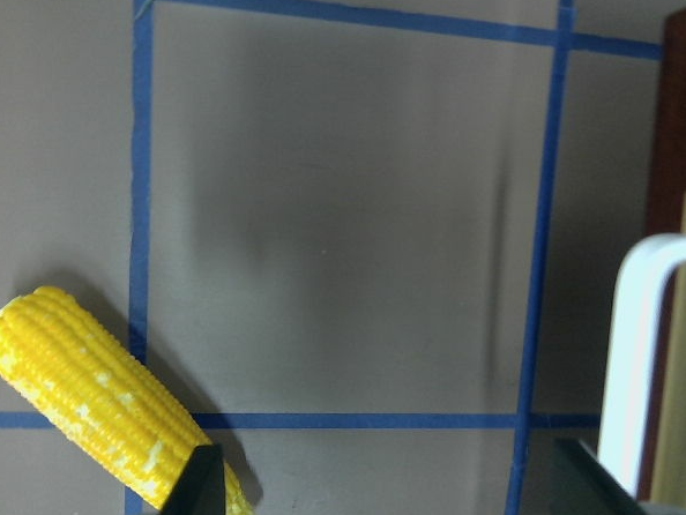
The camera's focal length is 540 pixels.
Range to the corn near (96, 411) (inches)? No need to be exact.
=> 10 inches
What's the length of the vector from the spot at (103, 142) to the corn near (96, 411) (inches)? No need to be exact.
=> 6 inches
Which object has the greater depth, the spot at (103, 142) or the spot at (574, 300)?
=> the spot at (574, 300)
Need depth of the spot at (198, 22) from the camera. Give it in inches. No need to be exact.
=> 11 inches
how far away is the spot at (162, 333) from the camera in this shot
Give it in inches. No need to be exact.
=> 12 inches
I'm wondering how far the spot at (162, 333) is from the spot at (198, 22). Give it in inches. No need to be exact.
=> 7 inches
